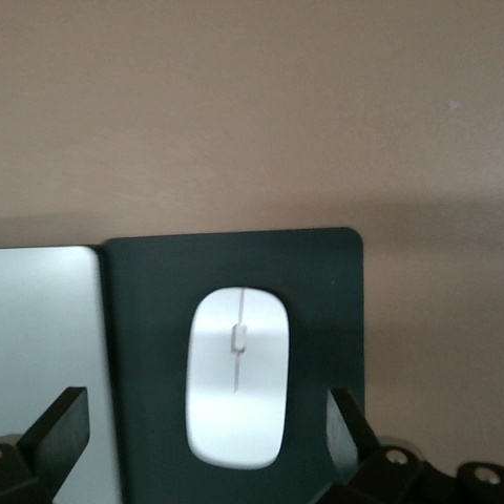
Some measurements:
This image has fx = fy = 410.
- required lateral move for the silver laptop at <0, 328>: left
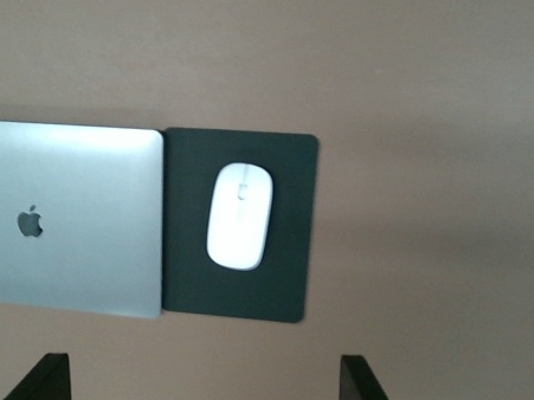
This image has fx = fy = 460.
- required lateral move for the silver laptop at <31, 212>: left
